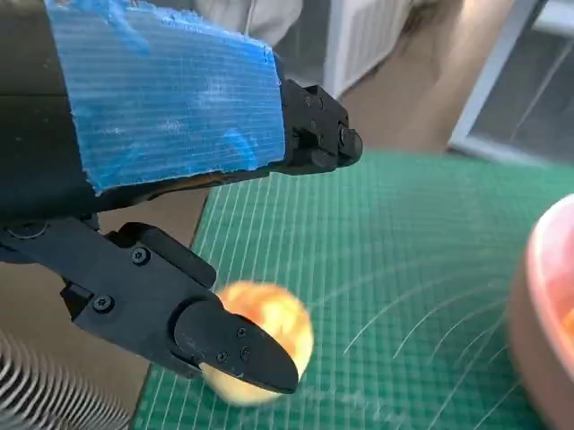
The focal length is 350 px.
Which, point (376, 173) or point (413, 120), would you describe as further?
point (413, 120)

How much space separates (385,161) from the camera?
388 millimetres

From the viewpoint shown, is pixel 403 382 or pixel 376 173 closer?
pixel 403 382

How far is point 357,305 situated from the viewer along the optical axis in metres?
0.276

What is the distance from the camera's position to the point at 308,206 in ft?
1.126

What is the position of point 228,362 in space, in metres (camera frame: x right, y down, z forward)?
(-0.015, 0.039, 0.094)

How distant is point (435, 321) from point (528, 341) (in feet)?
0.264

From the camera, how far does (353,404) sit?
23.1 cm

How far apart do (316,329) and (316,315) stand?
11 mm

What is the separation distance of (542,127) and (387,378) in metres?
1.190

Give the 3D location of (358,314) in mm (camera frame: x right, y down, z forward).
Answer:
(56, 75, 271)

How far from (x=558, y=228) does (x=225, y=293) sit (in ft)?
0.742

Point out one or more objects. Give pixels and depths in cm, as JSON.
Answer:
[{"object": "bun", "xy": [285, 313], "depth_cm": 21.8}]

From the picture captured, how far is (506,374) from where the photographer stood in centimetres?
24.5

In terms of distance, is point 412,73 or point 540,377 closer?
point 540,377

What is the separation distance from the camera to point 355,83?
1758 millimetres

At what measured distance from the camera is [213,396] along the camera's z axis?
23.3 cm

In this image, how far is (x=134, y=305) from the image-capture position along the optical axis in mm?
79
